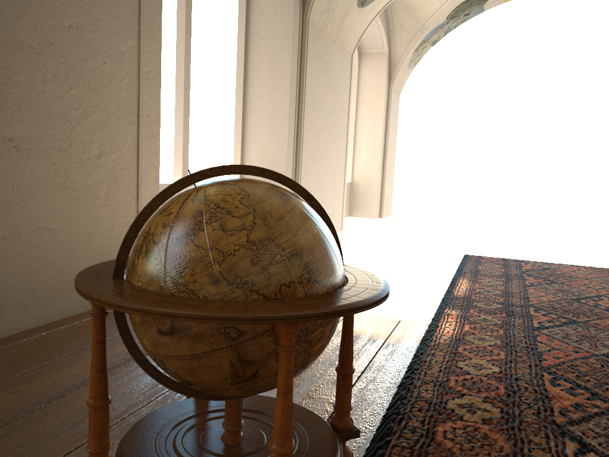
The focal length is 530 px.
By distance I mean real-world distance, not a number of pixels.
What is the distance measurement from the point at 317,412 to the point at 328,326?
1325mm

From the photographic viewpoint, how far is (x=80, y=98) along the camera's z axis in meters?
4.72

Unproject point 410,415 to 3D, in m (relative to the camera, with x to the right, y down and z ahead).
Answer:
(0.63, 1.04, 3.12)

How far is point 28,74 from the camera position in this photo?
13.7ft

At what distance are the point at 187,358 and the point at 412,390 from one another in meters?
2.05

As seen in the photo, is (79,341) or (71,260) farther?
(71,260)

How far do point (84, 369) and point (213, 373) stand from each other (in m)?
2.14

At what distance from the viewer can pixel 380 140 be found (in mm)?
16834

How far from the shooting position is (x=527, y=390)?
3592mm

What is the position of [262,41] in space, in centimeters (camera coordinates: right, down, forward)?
(-76, -356, 953)

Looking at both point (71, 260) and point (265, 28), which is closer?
point (71, 260)

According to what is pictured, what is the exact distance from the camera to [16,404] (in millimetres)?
3067

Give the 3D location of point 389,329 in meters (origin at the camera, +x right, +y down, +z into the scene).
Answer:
(0.79, 0.85, 4.94)

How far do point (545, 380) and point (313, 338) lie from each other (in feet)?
8.42

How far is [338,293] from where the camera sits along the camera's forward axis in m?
1.97

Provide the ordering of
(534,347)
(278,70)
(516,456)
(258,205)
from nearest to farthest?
(258,205) < (516,456) < (534,347) < (278,70)

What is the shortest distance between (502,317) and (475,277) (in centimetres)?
220

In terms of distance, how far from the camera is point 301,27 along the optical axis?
31.6 ft

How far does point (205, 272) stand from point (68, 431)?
1.61 m

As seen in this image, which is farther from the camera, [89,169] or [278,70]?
[278,70]

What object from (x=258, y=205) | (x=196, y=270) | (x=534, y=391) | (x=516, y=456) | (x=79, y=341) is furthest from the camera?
(x=79, y=341)

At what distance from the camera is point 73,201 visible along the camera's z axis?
4.75m

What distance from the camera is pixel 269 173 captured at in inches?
87.7
